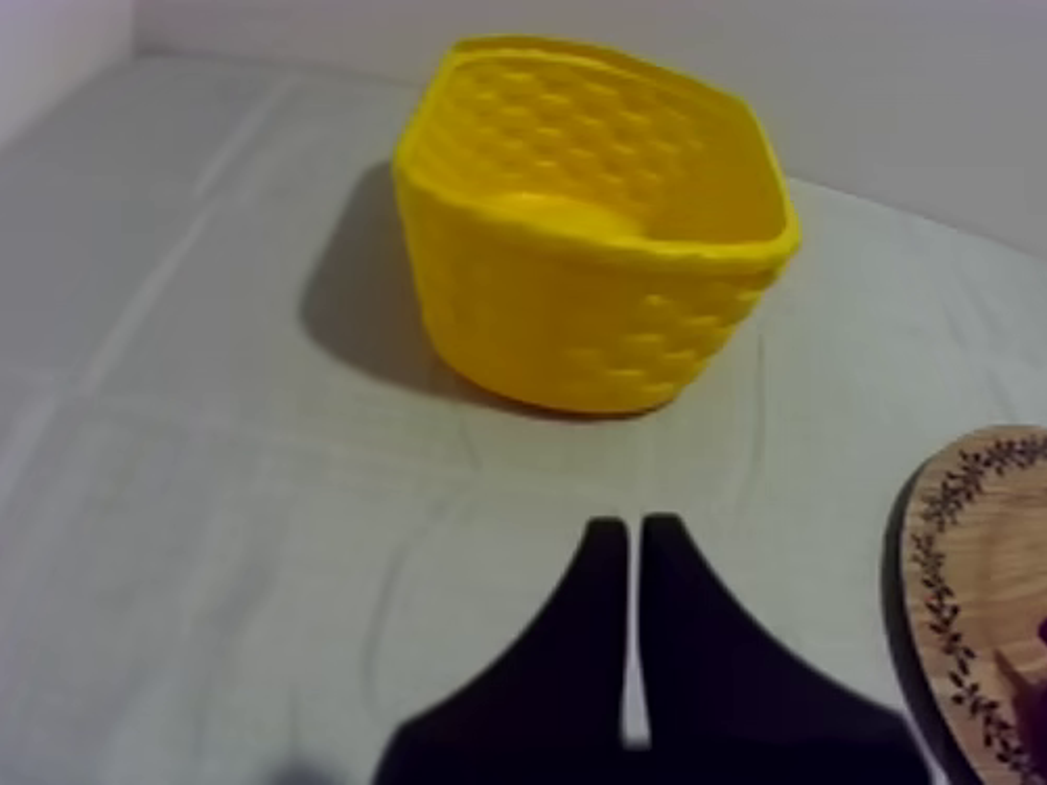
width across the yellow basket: 17.6 cm.
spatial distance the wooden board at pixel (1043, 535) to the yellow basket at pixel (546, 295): 31.8 cm.
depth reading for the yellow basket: 34.6 cm.
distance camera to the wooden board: 42.5 cm.
